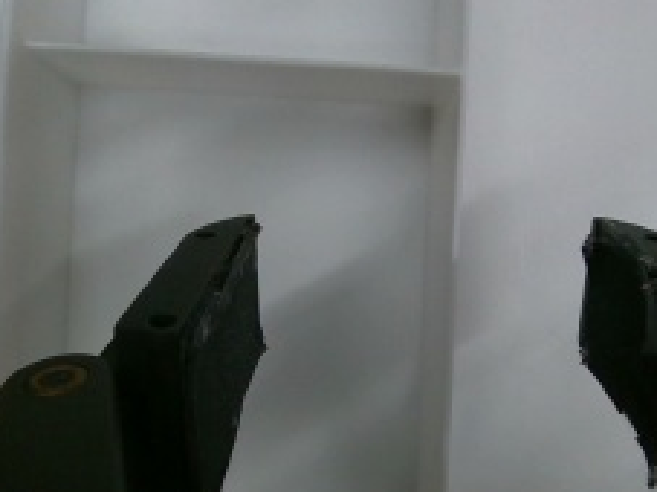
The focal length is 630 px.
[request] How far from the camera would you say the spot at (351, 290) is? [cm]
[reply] 13.8 centimetres
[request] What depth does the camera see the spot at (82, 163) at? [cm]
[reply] 13.5 centimetres
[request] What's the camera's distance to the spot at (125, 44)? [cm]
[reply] 13.6 centimetres
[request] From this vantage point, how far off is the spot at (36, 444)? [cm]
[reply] 6.1 centimetres
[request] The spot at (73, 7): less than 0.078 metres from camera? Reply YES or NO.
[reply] NO
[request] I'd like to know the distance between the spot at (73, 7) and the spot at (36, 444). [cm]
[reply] 10.0 centimetres
